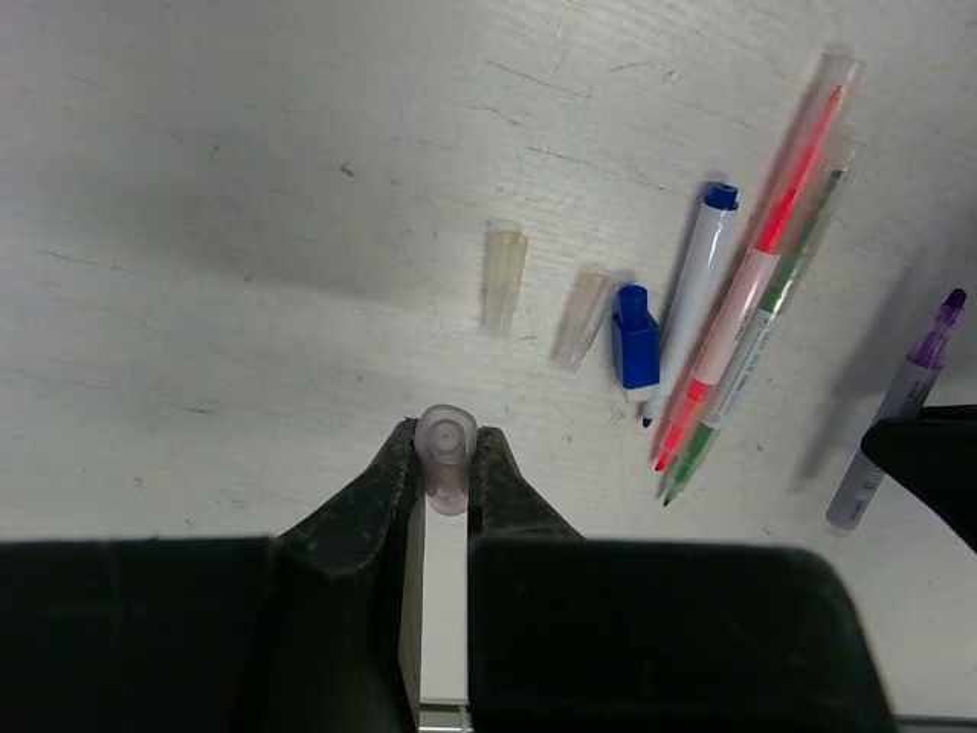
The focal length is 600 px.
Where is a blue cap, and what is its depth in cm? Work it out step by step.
Location: (637, 341)
Edges: (614, 343), (660, 340)
Apparent span = sqrt((660 - 614)^2 + (343 - 340)^2) = 46 px
Physical span: about 1.4 cm
Depth = focal length * physical span / apparent span = 600 * 1.4 / 46 = 18.3 cm
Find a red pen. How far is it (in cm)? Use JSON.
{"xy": [759, 268], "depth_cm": 18.0}
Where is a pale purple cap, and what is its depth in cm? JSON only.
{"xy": [446, 440], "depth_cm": 12.8}
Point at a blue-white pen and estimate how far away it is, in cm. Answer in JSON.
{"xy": [695, 298], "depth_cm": 18.4}
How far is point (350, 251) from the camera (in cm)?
17.1
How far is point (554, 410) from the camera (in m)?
0.214
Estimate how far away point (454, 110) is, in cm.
15.2
